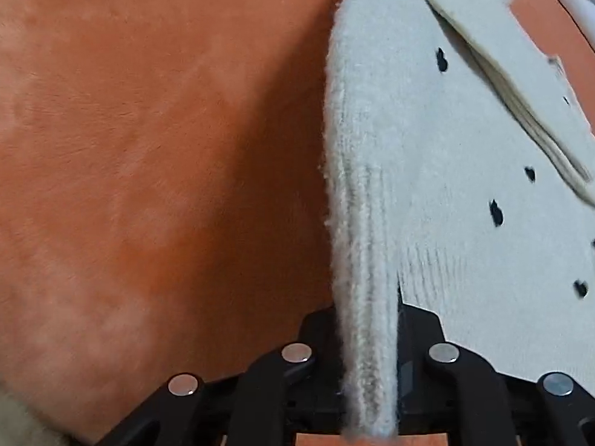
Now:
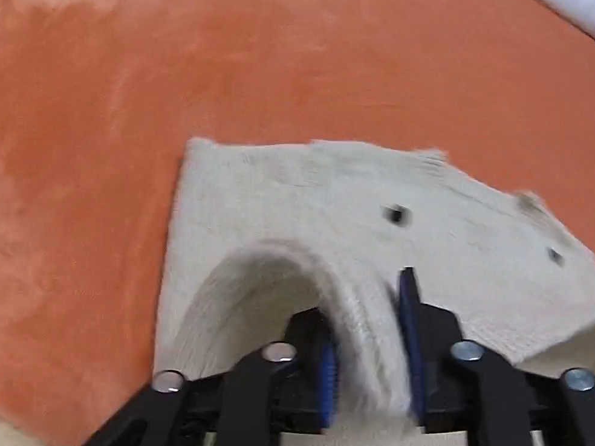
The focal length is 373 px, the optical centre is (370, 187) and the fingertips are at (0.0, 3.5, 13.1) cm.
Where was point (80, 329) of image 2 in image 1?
[50, 187]
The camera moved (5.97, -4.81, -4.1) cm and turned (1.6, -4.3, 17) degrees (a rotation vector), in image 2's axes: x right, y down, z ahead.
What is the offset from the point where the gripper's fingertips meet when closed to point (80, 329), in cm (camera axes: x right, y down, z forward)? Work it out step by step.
Same point in image 1: (50, 187)
Lens distortion: too large to triangulate
Depth ≈ 17.7 cm
Right of the camera ≈ -19.2 cm
Down from the camera ≈ 9.4 cm
From the fingertips = (right, down, depth) - fingertips = (-19.2, 9.4, 17.7) - (0.0, 3.5, 13.1) = (-19.2, 5.9, 4.6) cm
If I closed now, would that point be between the fingertips? no
